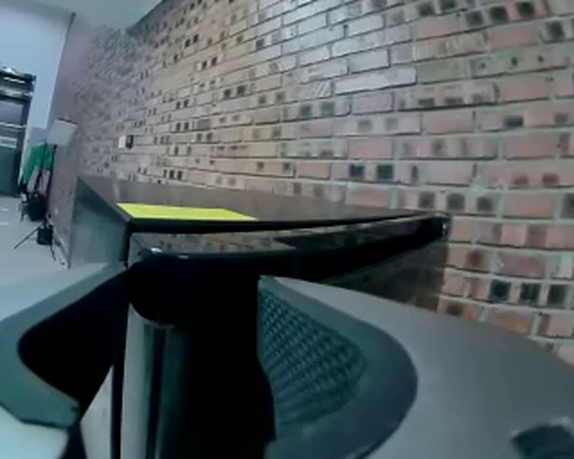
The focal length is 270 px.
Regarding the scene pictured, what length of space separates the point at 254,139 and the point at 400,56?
0.547 m

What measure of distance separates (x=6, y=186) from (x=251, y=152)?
17.861 ft

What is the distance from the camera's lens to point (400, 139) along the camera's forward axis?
686 mm

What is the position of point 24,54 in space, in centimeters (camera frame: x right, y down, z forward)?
(-412.4, -255.9, 234.1)

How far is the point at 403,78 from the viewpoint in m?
0.650

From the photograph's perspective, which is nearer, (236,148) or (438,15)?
(438,15)

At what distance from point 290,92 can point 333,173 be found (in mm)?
312

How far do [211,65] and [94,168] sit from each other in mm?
1711

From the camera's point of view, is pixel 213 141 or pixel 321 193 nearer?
pixel 321 193

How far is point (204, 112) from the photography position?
1.095 metres

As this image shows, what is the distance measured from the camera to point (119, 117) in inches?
65.63

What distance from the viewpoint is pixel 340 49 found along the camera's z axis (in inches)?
28.55

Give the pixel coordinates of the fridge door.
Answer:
(173, 391)

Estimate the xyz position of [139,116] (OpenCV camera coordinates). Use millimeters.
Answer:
(-940, -705, 1468)

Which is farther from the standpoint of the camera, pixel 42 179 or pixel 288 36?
pixel 42 179

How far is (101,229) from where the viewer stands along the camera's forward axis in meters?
0.133

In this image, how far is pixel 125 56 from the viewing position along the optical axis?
5.339 ft

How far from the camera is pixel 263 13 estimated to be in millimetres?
854
